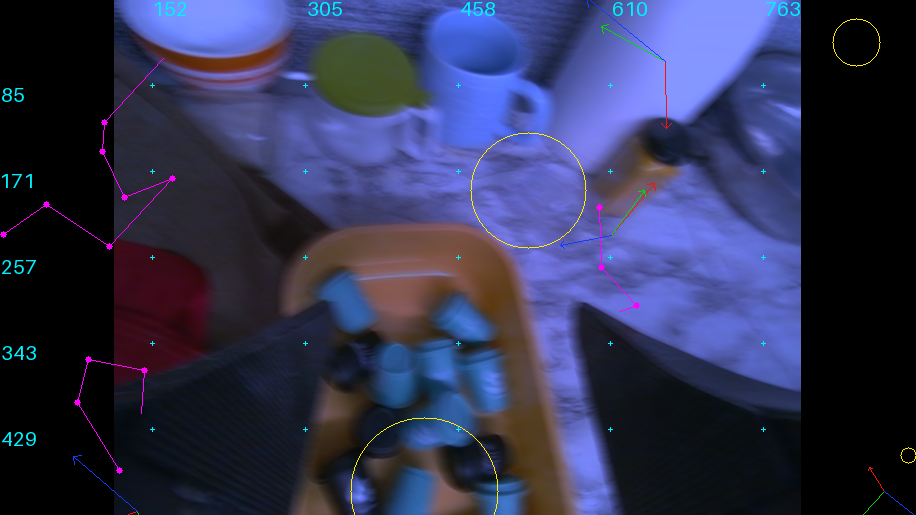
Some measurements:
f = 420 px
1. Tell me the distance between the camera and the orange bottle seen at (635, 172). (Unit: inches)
15 inches
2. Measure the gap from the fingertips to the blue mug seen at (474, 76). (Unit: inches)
10 inches
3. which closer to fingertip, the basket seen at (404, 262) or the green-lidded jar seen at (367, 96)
the basket
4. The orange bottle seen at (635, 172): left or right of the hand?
right
